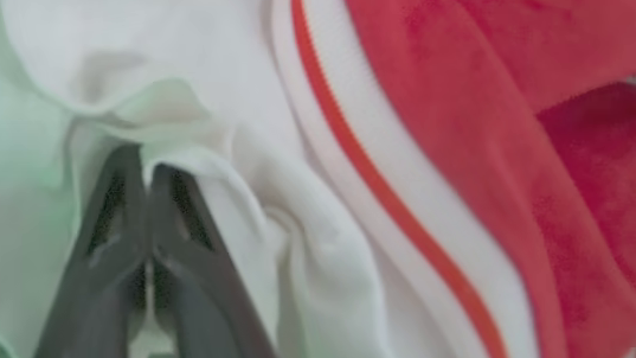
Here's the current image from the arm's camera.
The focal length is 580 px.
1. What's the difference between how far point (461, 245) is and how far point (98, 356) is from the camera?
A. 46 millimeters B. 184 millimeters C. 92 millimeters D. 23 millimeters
A
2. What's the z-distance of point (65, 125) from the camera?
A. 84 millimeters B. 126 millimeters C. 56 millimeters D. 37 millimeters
A
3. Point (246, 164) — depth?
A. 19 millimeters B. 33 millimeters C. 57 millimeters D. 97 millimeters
D
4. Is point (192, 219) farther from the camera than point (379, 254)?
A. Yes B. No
B
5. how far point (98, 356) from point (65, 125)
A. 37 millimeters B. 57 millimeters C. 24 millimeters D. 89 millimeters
A
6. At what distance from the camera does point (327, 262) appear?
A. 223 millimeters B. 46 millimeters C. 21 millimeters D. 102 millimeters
D
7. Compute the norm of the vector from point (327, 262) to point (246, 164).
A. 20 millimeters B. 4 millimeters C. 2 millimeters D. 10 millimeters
A
